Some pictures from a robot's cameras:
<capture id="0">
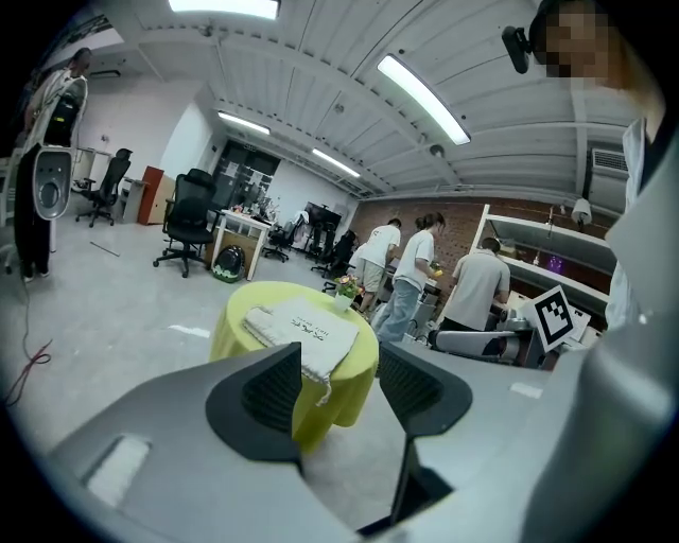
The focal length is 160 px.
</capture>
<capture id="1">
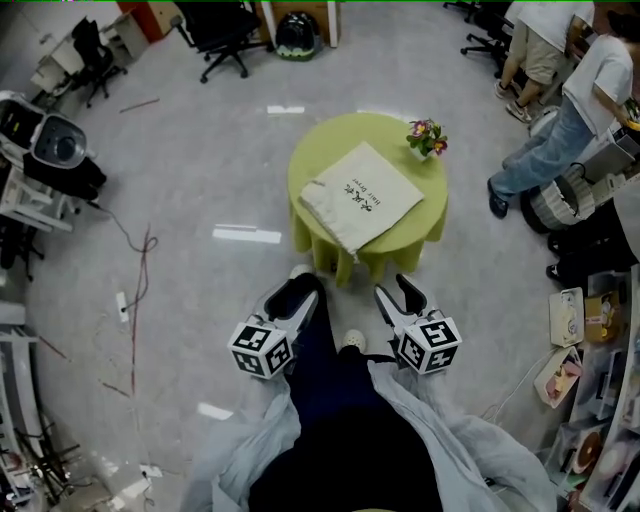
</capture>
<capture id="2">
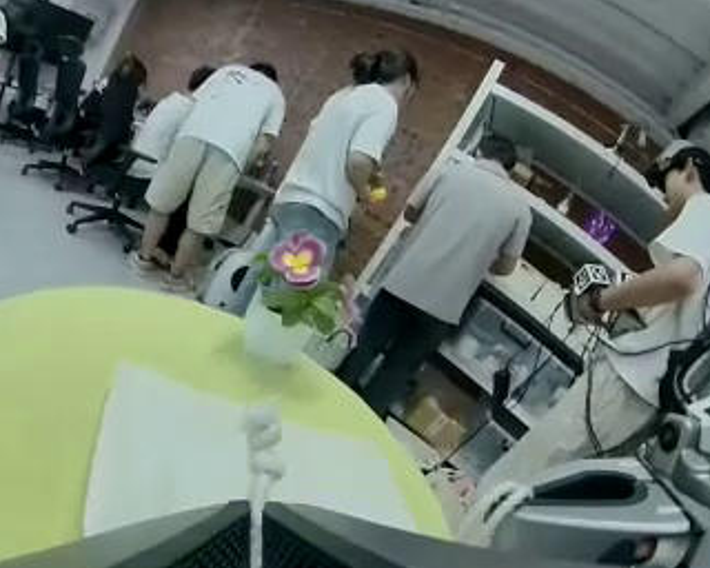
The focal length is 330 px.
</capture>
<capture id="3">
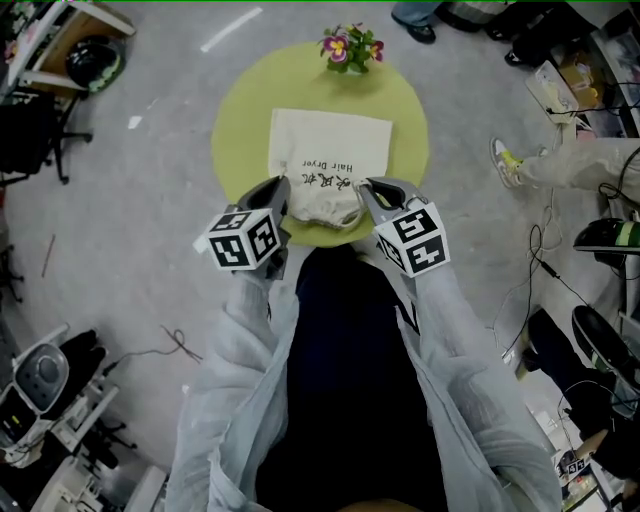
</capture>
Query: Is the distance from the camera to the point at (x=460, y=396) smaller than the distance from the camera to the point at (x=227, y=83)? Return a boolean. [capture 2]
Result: false
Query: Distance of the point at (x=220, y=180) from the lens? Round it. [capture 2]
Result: Looking through the camera, the point at (x=220, y=180) is about 5 ft away.
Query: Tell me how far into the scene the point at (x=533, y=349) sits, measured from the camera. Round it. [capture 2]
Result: The point at (x=533, y=349) lies at roughly 5 ft from the camera.
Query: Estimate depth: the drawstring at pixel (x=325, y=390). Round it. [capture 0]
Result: The distance from the camera to the drawstring at pixel (x=325, y=390) is 1 ft.
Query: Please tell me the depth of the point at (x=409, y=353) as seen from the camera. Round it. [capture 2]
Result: Looking through the camera, the point at (x=409, y=353) is about 5 ft away.
